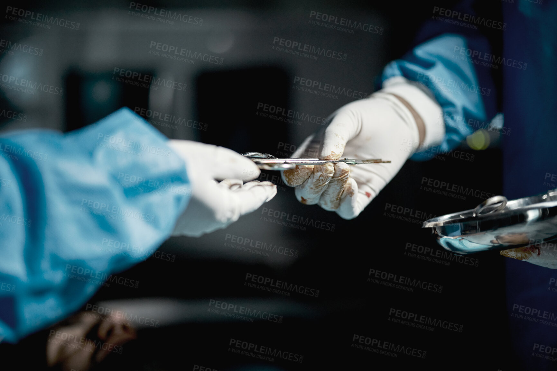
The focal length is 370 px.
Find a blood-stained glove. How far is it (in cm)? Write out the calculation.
Pixel: (366, 139)
Endpoints: (298, 200), (430, 94)
Span in pixels = √((430 - 298)² + (200 - 94)²) = 169 px
Actual span ≈ 19.8 cm
Depth = focal length · actual span / span in pixels = 370 · 19.8 / 169 = 43.3 cm
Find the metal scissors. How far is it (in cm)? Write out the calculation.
Pixel: (292, 163)
Endpoints: (242, 155), (389, 162)
Span in pixels = √((389 - 242)² + (162 - 155)²) = 147 px
Actual span ≈ 12.1 cm
Depth = focal length · actual span / span in pixels = 370 · 12.1 / 147 = 30.5 cm
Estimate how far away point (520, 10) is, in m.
0.429
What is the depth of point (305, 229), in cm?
54.3
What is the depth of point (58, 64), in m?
0.544
